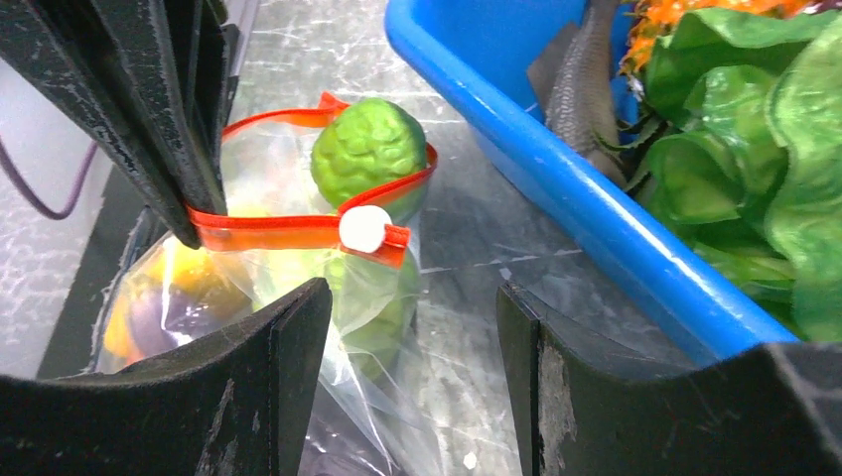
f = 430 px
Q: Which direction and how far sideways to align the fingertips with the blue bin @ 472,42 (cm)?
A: 3 cm to the right
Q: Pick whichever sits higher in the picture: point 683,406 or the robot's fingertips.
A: the robot's fingertips
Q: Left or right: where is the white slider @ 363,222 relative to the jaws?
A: left
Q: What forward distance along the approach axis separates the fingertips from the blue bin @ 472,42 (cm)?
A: 19 cm
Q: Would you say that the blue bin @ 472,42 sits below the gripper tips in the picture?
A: no
